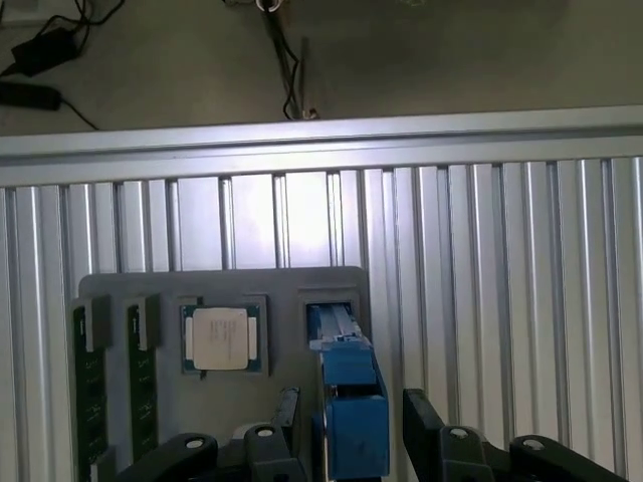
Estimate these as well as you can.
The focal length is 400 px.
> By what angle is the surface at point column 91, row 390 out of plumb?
roughly 10°
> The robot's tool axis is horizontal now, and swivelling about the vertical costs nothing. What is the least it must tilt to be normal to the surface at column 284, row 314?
roughly 87°
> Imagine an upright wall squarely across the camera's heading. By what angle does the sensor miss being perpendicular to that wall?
roughly 2°
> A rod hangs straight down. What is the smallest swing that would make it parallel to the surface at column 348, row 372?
roughly 58°
